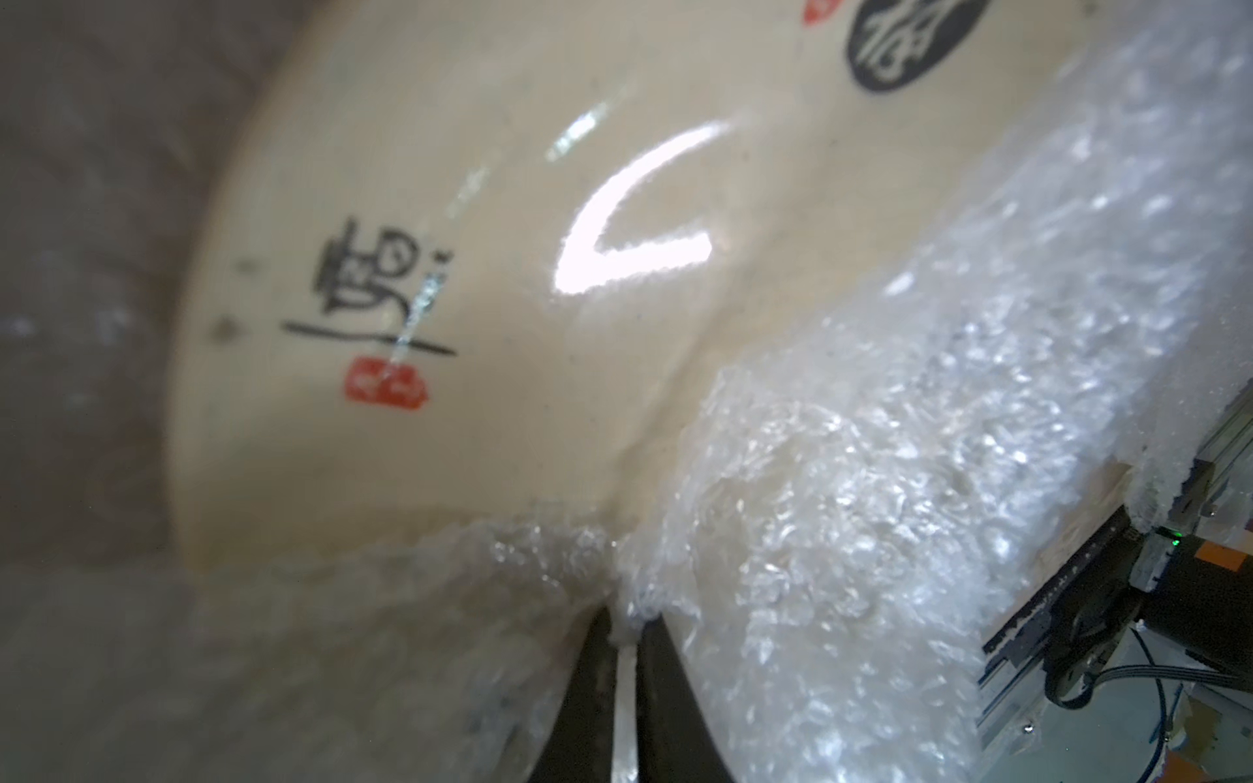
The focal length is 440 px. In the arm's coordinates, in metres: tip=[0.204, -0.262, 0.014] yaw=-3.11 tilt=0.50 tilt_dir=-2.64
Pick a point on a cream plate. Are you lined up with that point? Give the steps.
Cream plate: at (517, 223)
Where the gripper would land: (624, 634)
Error right in the image: about -0.020 m
Error up in the image: about 0.078 m
Image right, in the arm's axes = (cos(yaw), sin(yaw)) = (cos(-3.11), sin(-3.11)) = (-1.000, -0.032)
Image up, in the arm's axes = (-sin(yaw), cos(yaw)) = (0.032, -1.000)
Move = error right * image right + error up * image up = -0.020 * (-1.000, -0.032) + 0.078 * (0.032, -1.000) = (0.022, -0.077) m
New position = tip + move = (0.204, -0.262) + (0.022, -0.077) = (0.226, -0.339) m
Length of the move = sqrt(0.022^2 + (-0.077)^2) = 0.080 m
Lined up (within 0.02 m)? 0.080 >= 0.02, so no
